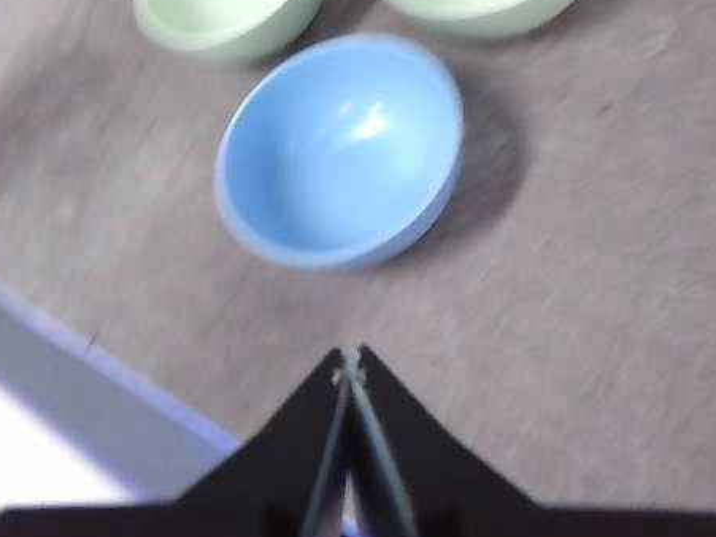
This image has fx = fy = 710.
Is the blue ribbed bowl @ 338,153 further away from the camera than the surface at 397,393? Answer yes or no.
yes
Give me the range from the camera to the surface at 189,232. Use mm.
Depth: 452 mm.
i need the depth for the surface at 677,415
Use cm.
It's roughly 31.8 cm from the lens.
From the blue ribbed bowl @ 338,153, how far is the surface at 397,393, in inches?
My estimate is 12.9 in.
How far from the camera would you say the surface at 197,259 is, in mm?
Close to 441 mm.
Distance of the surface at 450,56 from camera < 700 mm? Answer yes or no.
yes
